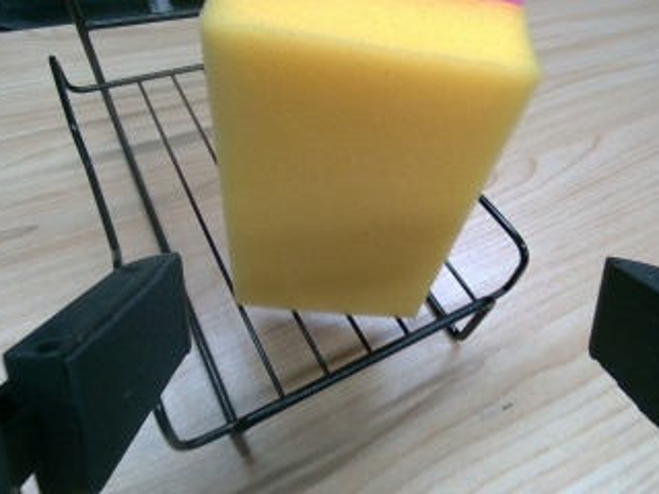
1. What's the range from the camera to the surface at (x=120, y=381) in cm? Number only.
7.0
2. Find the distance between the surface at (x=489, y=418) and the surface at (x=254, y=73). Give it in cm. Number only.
17.0
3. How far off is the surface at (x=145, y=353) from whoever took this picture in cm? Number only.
7.7
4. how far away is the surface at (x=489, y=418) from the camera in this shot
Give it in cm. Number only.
19.0
